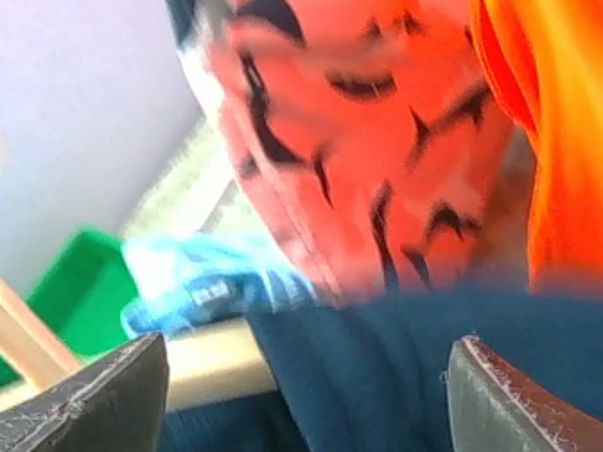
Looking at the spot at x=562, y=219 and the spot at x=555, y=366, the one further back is the spot at x=562, y=219.
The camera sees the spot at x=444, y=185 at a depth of 59.7 cm.
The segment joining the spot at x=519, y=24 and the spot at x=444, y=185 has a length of 35.2 cm.
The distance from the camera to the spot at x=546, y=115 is 28.0 cm.
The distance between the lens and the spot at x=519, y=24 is 25.0 cm.
